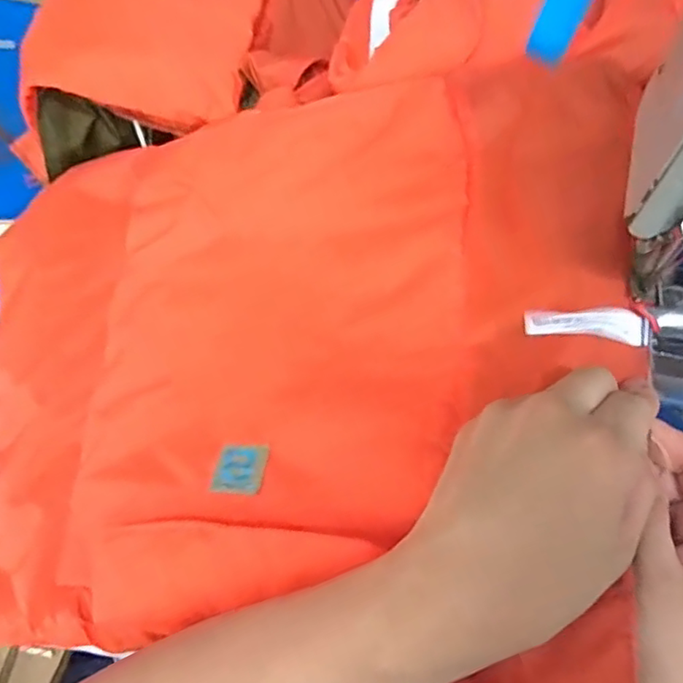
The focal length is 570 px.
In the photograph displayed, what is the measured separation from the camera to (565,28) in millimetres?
171

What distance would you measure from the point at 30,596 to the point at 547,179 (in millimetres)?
419

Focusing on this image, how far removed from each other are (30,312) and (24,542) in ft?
0.548

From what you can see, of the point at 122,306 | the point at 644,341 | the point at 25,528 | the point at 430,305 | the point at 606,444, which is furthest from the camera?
the point at 122,306

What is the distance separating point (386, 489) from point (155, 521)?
14.9 centimetres

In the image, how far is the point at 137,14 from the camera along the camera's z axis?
47.4 cm

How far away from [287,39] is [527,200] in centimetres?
31.6

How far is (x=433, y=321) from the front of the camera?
0.351m

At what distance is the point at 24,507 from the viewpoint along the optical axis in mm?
401

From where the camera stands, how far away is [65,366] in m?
0.434

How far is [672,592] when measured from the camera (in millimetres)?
216

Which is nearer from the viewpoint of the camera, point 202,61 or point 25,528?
point 25,528

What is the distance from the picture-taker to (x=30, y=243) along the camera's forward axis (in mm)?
474

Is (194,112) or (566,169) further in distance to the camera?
(194,112)

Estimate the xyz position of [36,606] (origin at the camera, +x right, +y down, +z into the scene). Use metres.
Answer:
(-0.200, 0.178, 0.374)

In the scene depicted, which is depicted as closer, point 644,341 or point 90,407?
point 644,341

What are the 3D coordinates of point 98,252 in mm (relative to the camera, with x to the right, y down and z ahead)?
(-180, -61, 465)

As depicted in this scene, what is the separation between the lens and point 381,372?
13.97 inches

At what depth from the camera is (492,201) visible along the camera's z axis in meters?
0.354

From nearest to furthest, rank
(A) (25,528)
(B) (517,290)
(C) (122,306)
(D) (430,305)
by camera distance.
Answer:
(B) (517,290) < (D) (430,305) < (A) (25,528) < (C) (122,306)

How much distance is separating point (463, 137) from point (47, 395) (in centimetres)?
33.7

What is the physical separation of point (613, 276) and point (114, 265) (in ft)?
1.161

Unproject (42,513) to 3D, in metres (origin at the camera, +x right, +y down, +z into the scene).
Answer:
(-0.202, 0.121, 0.395)
